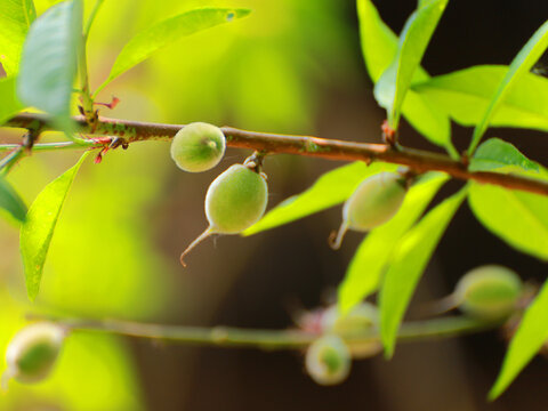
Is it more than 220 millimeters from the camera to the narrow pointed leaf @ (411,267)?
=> yes
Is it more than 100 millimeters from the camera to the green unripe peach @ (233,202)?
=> yes
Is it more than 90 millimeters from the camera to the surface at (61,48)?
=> yes
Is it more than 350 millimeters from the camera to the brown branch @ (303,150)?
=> no
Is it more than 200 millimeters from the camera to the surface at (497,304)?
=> yes
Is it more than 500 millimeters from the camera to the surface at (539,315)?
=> no
